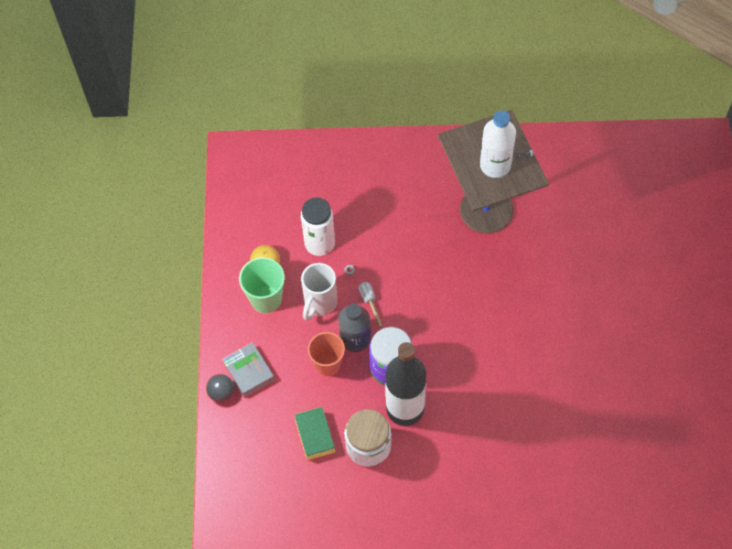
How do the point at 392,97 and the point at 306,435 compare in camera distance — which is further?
the point at 392,97

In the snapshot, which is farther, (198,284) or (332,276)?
(198,284)

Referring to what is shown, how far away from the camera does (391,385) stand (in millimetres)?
2524

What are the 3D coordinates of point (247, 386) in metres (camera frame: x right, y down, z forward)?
(-0.235, 0.222, 2.700)

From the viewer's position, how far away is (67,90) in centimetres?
388.6

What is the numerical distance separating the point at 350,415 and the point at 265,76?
58.48 inches

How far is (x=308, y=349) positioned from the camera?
2.674 meters

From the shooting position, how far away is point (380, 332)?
2.648m

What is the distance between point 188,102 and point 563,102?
1.056 metres

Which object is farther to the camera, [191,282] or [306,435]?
[191,282]

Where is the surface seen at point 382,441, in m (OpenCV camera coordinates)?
(0.032, 0.315, 2.572)

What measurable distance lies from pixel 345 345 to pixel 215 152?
1.796 ft

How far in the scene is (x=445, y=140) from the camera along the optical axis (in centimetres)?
271.9

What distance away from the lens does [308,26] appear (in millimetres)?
3965

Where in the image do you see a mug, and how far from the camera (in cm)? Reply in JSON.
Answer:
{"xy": [318, 290], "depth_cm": 281.5}

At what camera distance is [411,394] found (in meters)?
2.533

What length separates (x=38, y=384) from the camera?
137.64 inches

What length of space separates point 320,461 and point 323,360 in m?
0.212
